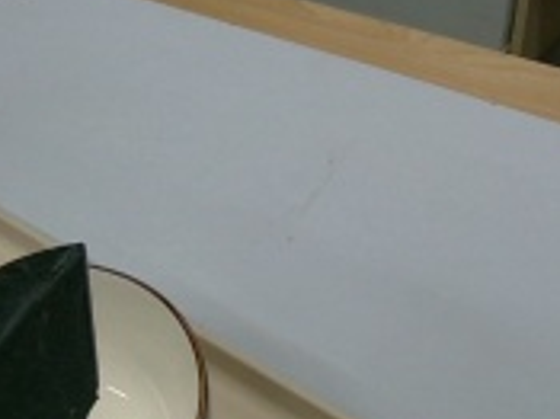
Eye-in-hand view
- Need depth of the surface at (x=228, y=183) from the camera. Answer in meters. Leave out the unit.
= 0.359
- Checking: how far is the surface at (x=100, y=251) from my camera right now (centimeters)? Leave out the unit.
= 32.6
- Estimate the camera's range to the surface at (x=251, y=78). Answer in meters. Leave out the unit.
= 0.442
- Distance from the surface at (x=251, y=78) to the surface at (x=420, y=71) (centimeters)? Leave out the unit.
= 11.7
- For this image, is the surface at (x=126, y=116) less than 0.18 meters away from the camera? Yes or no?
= no
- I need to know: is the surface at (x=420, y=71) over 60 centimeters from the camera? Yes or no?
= no
